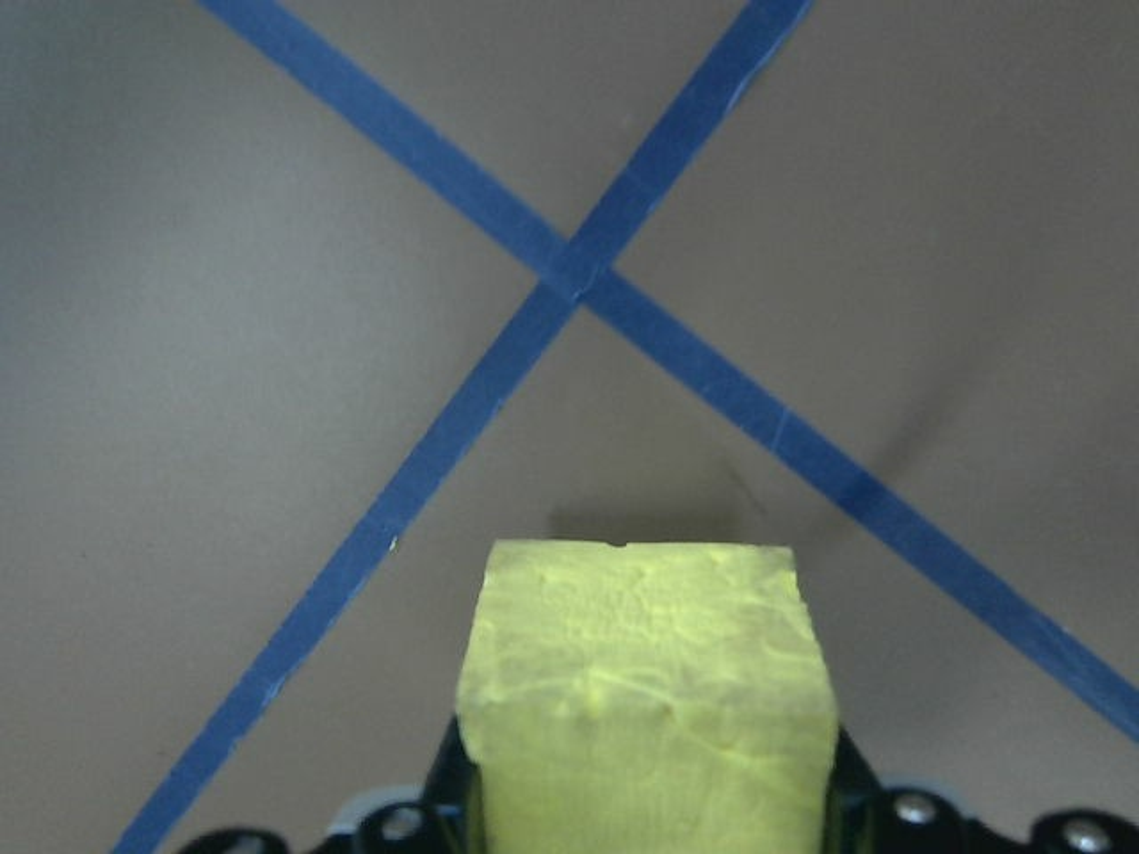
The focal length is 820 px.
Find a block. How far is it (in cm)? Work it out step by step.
Location: (645, 684)
Opposite edges: (456, 697), (833, 697)
Apparent size = 833 - 456 = 377 px
True size ≈ 5.7 cm
Depth = focal length × true size / apparent size = 820 × 5.7 / 377 = 12.4 cm
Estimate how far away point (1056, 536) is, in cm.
17.8
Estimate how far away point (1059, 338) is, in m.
0.167
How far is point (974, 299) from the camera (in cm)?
16.7
